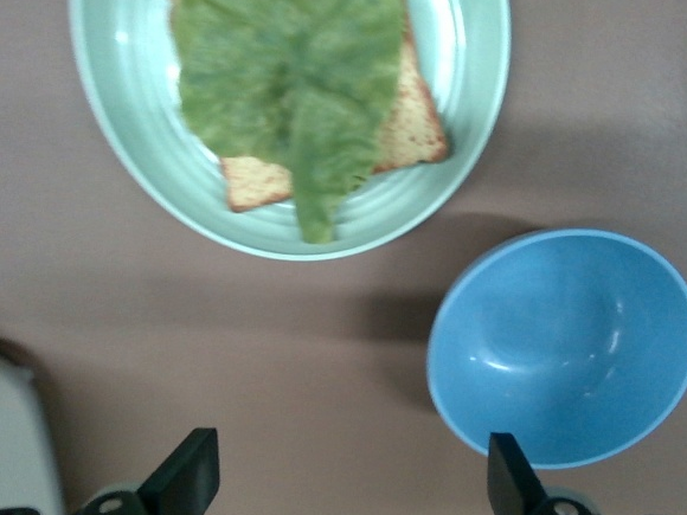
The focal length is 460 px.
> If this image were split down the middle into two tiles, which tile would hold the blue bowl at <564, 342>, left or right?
right
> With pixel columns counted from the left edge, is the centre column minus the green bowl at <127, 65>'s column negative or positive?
positive
